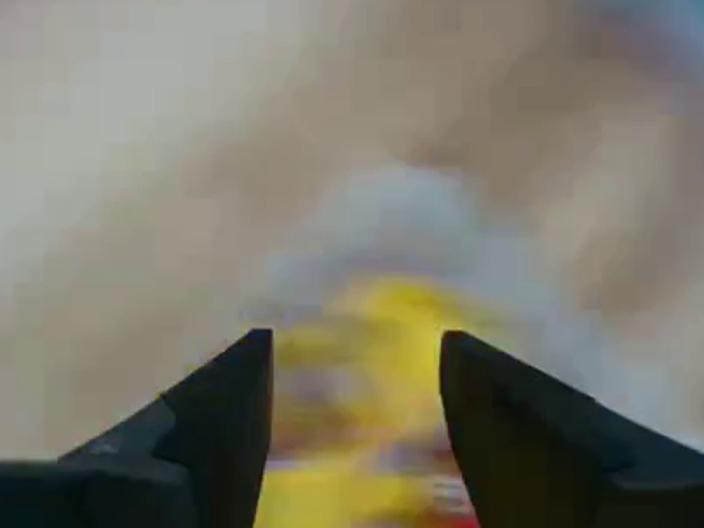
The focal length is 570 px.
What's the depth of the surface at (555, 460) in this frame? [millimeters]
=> around 72 mm
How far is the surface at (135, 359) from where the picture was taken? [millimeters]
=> around 245 mm
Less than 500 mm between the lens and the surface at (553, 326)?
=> yes
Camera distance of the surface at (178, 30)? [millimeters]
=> around 272 mm
